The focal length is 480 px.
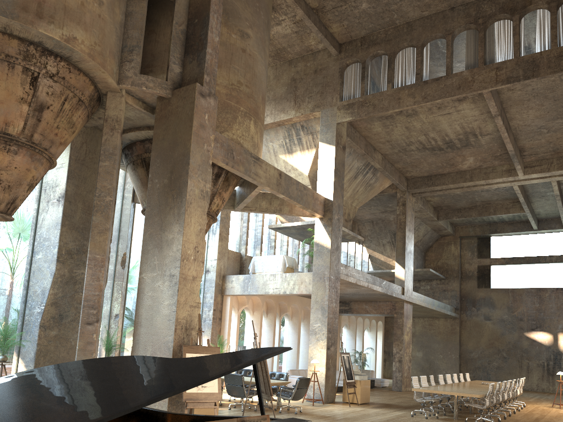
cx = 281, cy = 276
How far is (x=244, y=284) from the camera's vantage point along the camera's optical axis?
17.0 metres

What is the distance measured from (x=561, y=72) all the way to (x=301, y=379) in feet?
32.9

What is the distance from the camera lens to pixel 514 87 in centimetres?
1390

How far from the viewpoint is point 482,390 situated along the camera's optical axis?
41.6 feet

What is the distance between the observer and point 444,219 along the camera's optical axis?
85.1 ft

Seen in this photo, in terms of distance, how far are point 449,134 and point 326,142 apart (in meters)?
4.80

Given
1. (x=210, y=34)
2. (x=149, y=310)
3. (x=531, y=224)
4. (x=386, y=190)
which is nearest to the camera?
(x=149, y=310)

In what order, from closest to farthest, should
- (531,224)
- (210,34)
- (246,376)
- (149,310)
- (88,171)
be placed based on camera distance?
(149,310)
(210,34)
(88,171)
(246,376)
(531,224)

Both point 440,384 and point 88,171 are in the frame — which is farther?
point 440,384

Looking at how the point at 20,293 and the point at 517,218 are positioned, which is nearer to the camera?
the point at 517,218

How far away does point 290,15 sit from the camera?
1468 cm

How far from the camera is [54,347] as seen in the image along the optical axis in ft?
35.1

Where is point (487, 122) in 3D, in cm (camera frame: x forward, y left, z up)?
(1603, -683, 511)

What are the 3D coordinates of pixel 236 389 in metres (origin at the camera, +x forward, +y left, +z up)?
(11.69, 1.10, -2.74)

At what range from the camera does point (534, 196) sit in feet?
75.4

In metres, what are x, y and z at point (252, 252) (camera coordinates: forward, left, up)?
(57.02, 3.41, 2.81)

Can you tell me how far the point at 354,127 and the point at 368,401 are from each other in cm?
934

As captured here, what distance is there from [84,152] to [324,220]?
285 inches

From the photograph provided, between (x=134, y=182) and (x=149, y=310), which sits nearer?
(x=149, y=310)

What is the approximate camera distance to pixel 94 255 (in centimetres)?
899

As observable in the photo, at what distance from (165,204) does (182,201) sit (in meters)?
0.45

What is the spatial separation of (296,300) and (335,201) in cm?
698

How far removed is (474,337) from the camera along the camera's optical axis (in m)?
28.0
